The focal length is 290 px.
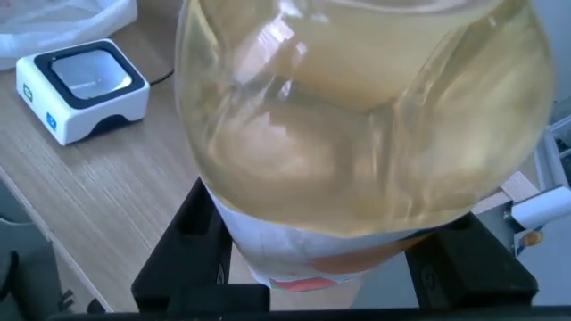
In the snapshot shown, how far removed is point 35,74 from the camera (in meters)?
0.316

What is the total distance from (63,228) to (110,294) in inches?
3.46

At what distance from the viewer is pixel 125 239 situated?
33.6 centimetres

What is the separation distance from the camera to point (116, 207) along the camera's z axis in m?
0.352

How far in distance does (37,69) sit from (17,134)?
8.5 cm

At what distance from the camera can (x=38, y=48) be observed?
364 millimetres

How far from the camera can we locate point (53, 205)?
12.55 inches

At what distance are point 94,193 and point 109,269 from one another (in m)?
0.095

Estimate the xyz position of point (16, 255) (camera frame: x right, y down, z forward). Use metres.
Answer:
(-0.758, 0.271, 0.827)

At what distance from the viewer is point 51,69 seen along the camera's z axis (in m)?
0.323

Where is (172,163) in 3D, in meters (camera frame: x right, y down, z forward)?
(-0.160, 0.005, 0.420)

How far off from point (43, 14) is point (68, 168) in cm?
25.7

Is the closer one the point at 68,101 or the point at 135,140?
the point at 68,101

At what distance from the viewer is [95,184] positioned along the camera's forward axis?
354 millimetres

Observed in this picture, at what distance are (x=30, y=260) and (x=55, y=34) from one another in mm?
777

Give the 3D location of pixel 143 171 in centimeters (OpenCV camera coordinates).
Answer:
(-18.9, 1.5, 39.3)

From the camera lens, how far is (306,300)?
39.5cm

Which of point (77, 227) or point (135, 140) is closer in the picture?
point (77, 227)

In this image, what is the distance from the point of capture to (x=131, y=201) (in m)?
0.366

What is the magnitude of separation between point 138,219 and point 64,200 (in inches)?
3.16
